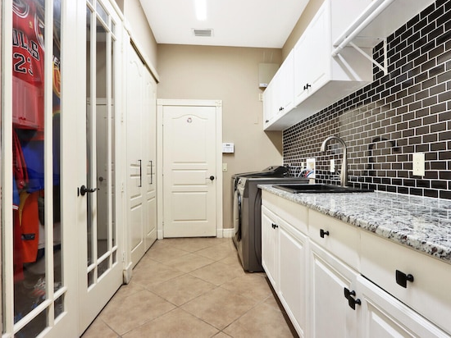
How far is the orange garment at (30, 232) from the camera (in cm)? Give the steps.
Edges: (28, 193), (28, 263)
Actual size ≈ 30.5 cm
Apparent size = 263 - 193 = 70 px
Focal length ≈ 260 px
Distance from the camera = focal length · actual size / apparent size = 260 · 30.5 / 70 = 113.3 cm
